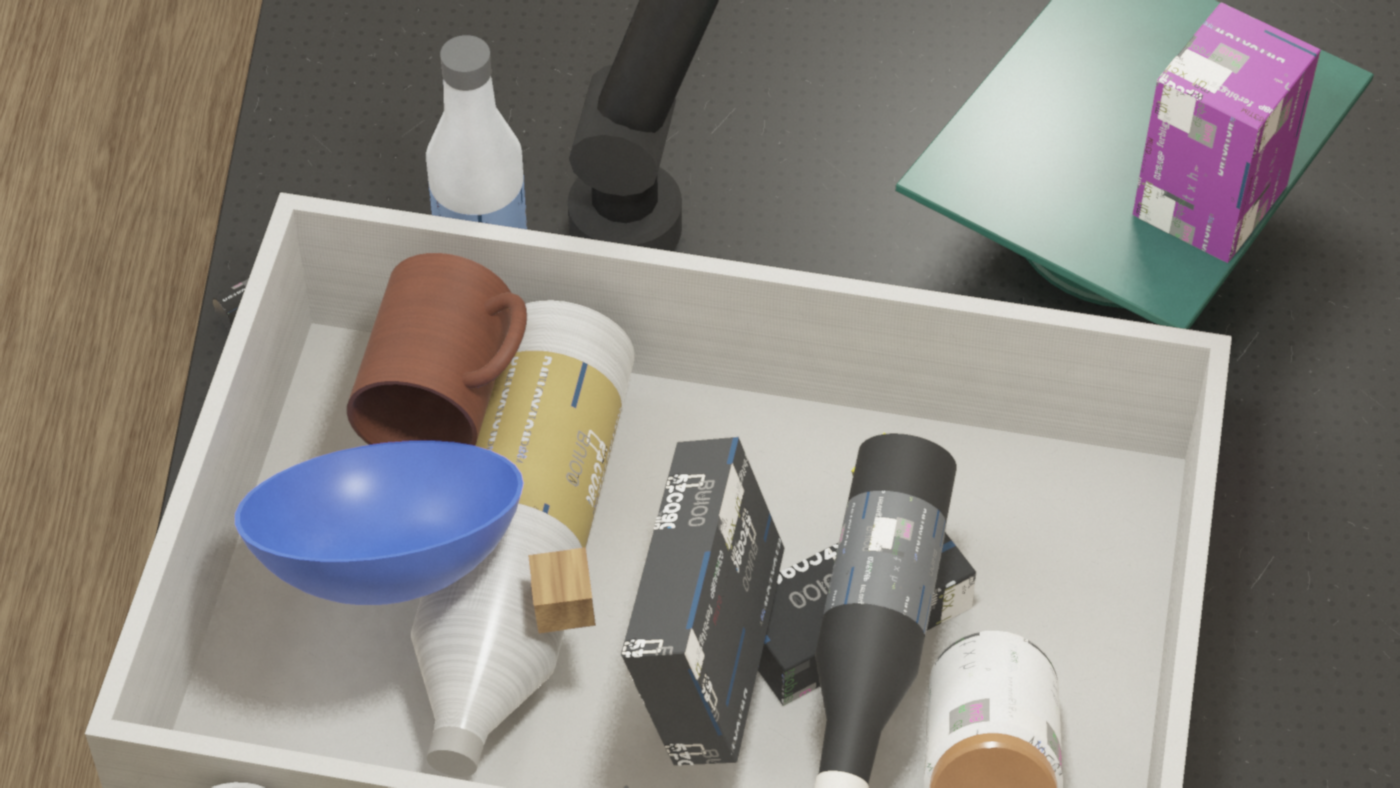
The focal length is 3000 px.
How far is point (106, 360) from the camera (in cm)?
289.6
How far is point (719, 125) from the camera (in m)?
2.092
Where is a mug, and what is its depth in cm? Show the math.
Location: (436, 349)
Edges: (412, 440), (472, 261)
Apparent size = √((472 - 412)² + (440 - 261)²) = 189 px
True size ≈ 11.8 cm
Distance from the camera = focal length · true size / apparent size = 3000 · 11.8 / 189 = 187.3 cm
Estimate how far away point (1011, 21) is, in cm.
215.2
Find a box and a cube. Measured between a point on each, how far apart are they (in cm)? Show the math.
Box: at (1224, 131), depth ≈ 180.9 cm
Cube: at (561, 590), depth ≈ 172.5 cm
Gap across the image ≈ 48.0 cm
Depth gap = 180.9 - 172.5 = 8.4 cm
Distance = √(gap across the image² + depth gap²) = √(48.0² + 8.4²) = 48.7 cm
